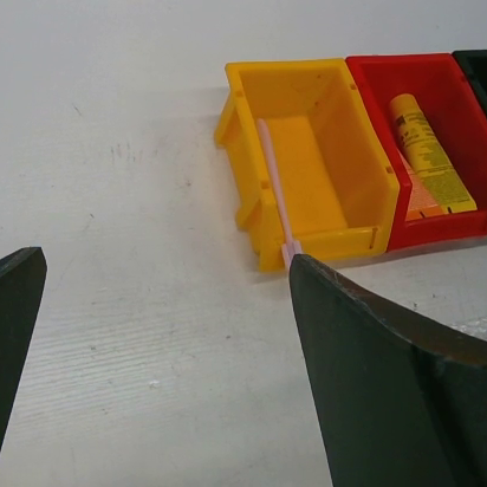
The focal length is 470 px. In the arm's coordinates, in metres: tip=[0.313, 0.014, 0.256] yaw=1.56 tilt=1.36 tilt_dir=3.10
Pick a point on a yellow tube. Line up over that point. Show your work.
Yellow tube: at (423, 150)
Spot straight below the gripper: (131, 370)
Gap right in the image: about 0.271 m
Gap up in the image: about 0.209 m
Image right, in the arm's axes = (cos(yaw), sin(yaw)) = (cos(1.56), sin(1.56)) = (0.011, 1.000)
Image up, in the arm's axes = (-sin(yaw), cos(yaw)) = (-1.000, 0.011)
Move = gap right * image right + gap up * image up = 0.271 * (0.011, 1.000) + 0.209 * (-1.000, 0.011) = (-0.206, 0.273) m
Goal = tip + move = (0.313, 0.014) + (-0.206, 0.273) = (0.107, 0.287) m
Distance to move = sqrt((-0.206)^2 + 0.273^2) = 0.342 m
Lined up to begin with (within 0.02 m)? 0.342 >= 0.02, so no
